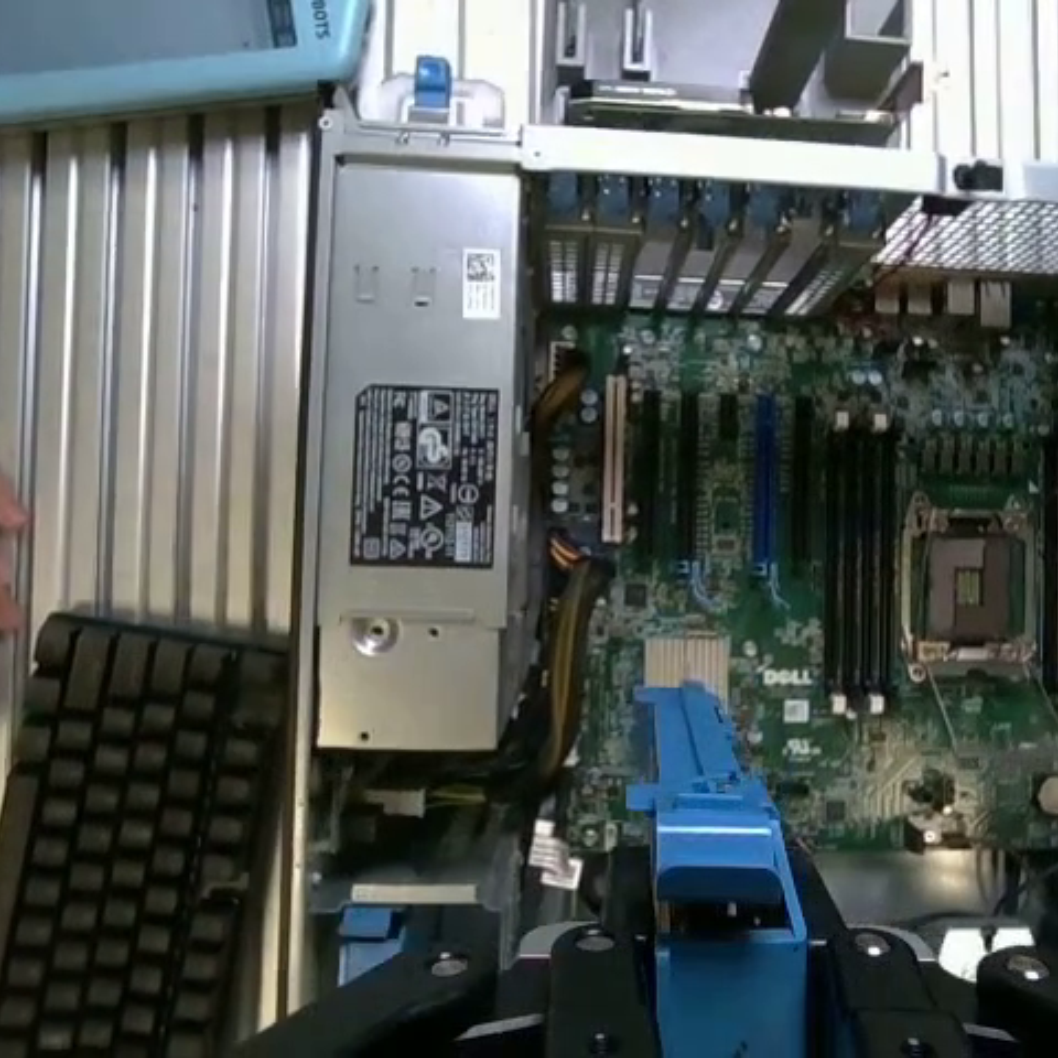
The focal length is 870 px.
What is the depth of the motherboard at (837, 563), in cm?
47.2
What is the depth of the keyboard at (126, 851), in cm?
41.9
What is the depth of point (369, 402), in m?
0.307
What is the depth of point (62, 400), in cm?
46.4
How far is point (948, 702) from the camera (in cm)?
47.3
